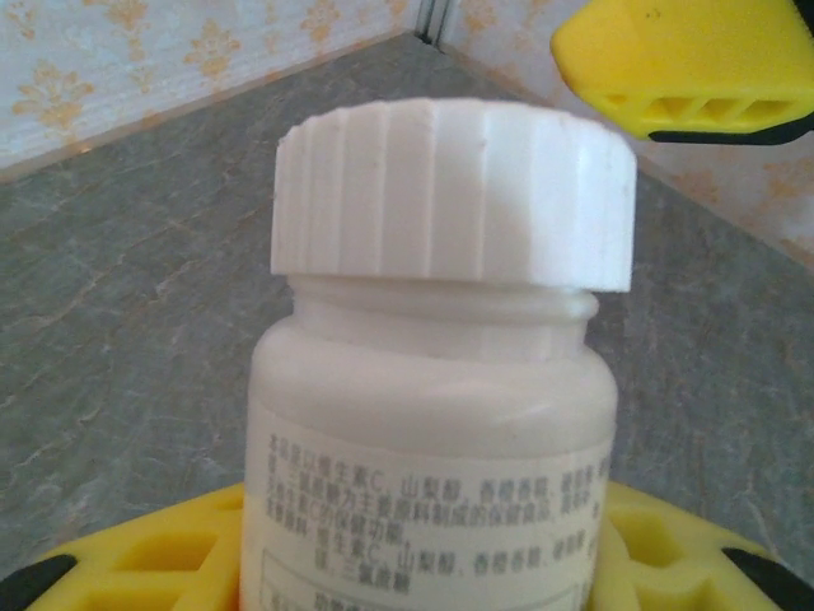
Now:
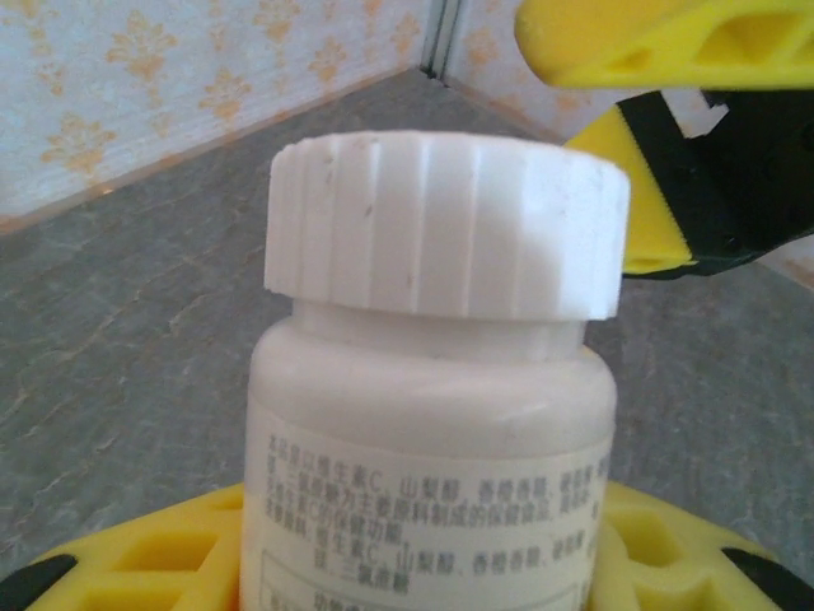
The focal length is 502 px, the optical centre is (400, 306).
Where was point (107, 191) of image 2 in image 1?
[85, 150]
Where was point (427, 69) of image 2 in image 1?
[422, 34]
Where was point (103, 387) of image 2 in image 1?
[86, 356]
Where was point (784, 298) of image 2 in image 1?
[781, 275]
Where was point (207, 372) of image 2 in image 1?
[198, 341]
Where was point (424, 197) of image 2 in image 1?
moved
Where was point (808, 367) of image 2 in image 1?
[805, 343]
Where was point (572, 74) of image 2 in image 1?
moved
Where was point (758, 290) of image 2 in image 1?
[756, 267]
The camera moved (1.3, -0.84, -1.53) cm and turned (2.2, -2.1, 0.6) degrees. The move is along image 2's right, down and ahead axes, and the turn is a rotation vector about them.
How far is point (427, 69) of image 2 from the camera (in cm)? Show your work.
Match in image 1: (422, 34)
Lens distortion: small
Without the rotation = (422, 34) rotated by (-2.2, 2.1, -0.6) degrees = (437, 58)
Parallax in y = 58 − 69 = -11 px
Pixels from centre = 58 − 306 = -248 px
Depth = (focal length × move down − pixels from centre × move ahead) / parallax = (502 × (-0.84) − (-248) × (-1.53)) / (-11) = (-421.68 − 379.44) / (-11) = -801.12 / (-11) = 72.8 cm
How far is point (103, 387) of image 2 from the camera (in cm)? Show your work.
Match in image 1: (86, 356)
Lens distortion: small
Without the rotation = (86, 356) rotated by (-2.2, 2.1, -0.6) degrees = (110, 377)
Parallax in y = 377 − 387 = -10 px
Pixels from centre = 377 − 306 = 71 px
Depth = (focal length × move down − pixels from centre × move ahead) / parallax = (502 × (-0.84) − 71 × (-1.53)) / (-10) = (-421.68 − (-108.63)) / (-10) = -313.05 / (-10) = 31.3 cm
